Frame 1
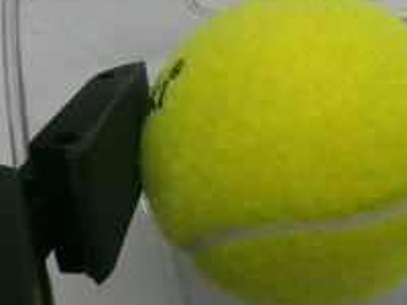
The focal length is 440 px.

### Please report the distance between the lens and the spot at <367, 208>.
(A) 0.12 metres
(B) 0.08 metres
(B)

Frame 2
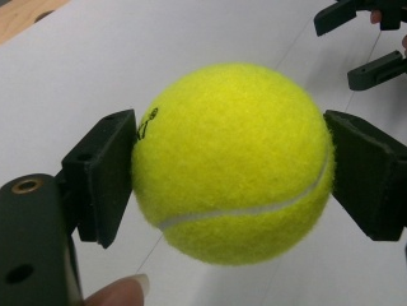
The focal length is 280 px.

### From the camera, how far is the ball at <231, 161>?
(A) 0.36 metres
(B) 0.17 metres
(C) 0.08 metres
(C)

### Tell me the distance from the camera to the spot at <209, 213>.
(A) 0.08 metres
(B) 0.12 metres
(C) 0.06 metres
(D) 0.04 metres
(A)

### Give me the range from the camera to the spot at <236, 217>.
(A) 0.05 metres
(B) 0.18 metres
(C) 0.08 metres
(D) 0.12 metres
(C)

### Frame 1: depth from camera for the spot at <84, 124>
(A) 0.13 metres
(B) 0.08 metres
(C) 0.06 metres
(B)

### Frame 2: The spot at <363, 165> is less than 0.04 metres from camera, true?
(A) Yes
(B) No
(B)

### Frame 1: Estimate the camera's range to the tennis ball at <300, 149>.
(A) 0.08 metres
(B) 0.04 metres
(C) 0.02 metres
(A)

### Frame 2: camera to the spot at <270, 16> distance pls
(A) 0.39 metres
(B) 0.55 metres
(A)

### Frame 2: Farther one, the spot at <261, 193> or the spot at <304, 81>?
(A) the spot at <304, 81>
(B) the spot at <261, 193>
(A)

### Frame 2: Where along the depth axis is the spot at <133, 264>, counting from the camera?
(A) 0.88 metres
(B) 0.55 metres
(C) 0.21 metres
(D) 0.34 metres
(C)

